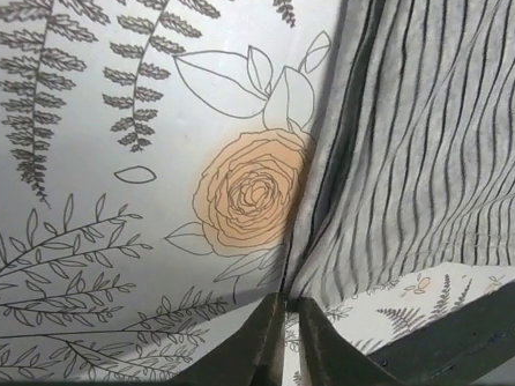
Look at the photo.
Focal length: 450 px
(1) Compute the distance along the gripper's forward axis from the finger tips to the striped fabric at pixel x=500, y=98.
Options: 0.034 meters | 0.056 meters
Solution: 0.056 meters
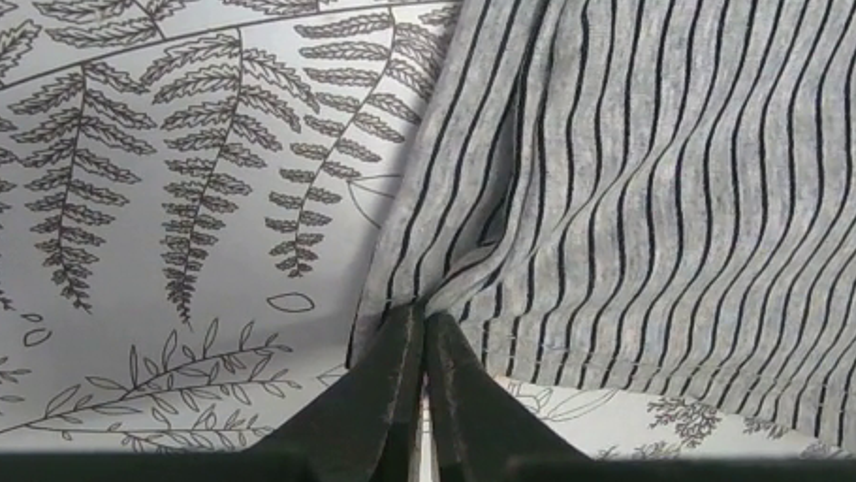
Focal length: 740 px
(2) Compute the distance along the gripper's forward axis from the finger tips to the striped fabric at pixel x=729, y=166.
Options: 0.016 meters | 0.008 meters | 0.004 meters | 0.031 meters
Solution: 0.031 meters
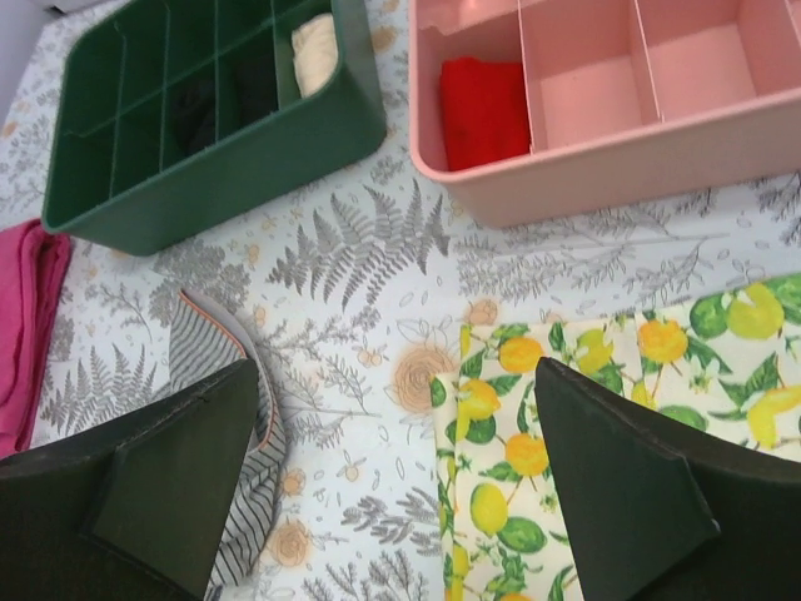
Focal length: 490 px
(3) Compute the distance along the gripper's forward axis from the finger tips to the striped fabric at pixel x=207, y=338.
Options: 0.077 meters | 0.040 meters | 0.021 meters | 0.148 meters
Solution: 0.148 meters
